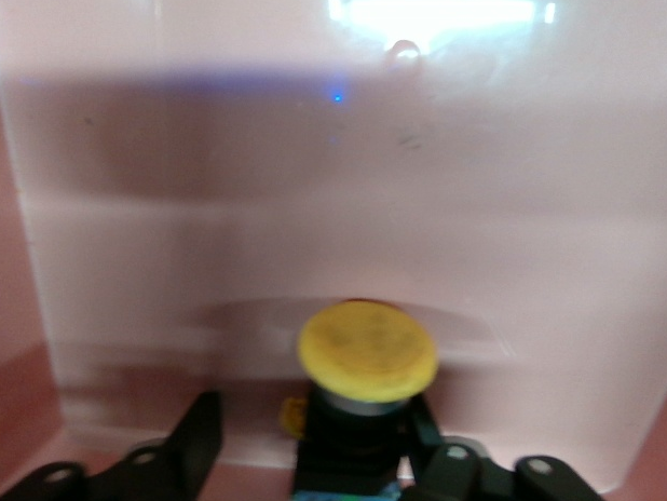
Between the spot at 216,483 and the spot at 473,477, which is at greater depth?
spot at 216,483
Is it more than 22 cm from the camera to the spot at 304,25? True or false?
False.
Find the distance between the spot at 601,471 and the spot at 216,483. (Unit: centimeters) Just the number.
16.0
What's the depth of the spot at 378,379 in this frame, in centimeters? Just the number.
12.2
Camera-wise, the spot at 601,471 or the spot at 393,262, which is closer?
spot at 393,262
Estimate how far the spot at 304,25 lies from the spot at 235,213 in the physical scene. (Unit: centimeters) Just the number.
5.8
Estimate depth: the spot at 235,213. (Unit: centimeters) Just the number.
13.3
